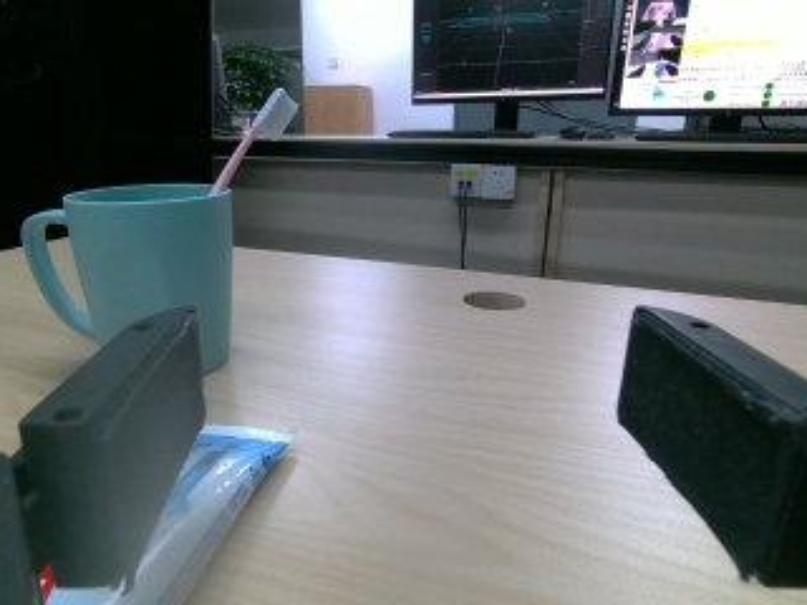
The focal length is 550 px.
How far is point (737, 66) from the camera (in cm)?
139.4
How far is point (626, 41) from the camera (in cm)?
150.0
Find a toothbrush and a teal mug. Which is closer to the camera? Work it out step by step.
Toothbrush: pixel (273, 117), depth ≈ 32.1 cm
Teal mug: pixel (147, 230), depth ≈ 26.5 cm
Comparison: 26.5 < 32.1
Closer to the camera: teal mug
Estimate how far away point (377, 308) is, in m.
0.43
